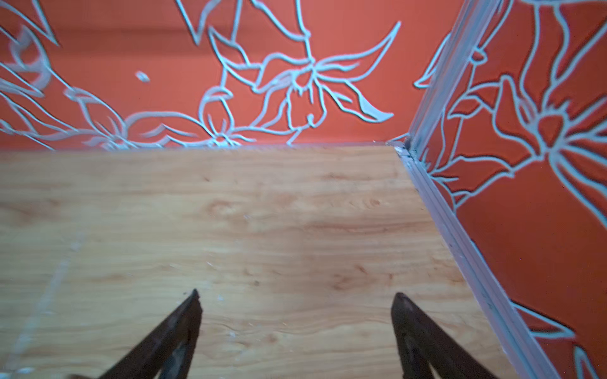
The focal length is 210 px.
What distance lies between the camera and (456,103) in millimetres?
392

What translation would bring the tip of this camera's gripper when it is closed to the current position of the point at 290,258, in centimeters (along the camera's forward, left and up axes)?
(21.4, 1.0, -4.9)

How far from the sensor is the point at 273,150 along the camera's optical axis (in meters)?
0.487

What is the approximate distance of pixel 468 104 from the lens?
1.203ft

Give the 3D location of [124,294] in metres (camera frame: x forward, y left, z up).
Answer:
(0.272, 0.222, -0.131)

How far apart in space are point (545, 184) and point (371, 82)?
31.4 cm

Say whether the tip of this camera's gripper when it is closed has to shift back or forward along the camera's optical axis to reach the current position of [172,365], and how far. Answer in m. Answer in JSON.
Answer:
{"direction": "back", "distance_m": 0.017}

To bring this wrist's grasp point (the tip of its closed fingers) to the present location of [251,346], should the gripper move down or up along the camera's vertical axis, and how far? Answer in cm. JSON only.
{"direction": "down", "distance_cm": 11.9}

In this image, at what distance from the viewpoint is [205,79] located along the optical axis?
420 millimetres

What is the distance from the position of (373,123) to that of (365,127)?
0.065 feet

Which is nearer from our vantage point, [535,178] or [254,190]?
[535,178]

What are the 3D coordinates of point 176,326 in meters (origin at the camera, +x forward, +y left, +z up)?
(0.077, 0.044, -0.048)

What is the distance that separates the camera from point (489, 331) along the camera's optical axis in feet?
0.832

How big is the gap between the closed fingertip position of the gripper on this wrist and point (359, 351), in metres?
0.201

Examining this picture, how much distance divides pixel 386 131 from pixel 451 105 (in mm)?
147

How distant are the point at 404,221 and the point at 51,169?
0.687 meters

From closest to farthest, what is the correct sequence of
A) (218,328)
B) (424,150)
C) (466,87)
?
(218,328) < (466,87) < (424,150)

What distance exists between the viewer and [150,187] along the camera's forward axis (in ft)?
1.307

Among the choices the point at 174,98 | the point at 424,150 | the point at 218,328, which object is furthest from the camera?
the point at 424,150

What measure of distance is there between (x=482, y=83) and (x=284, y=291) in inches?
16.69

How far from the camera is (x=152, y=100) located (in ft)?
1.434

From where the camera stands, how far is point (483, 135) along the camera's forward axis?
0.339 m

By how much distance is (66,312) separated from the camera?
0.844ft

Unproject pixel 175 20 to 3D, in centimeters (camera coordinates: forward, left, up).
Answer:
(35.2, 20.1, 25.5)

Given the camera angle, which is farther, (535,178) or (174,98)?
(174,98)

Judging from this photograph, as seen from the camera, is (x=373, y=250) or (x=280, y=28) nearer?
(x=373, y=250)

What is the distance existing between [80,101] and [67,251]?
0.296 meters
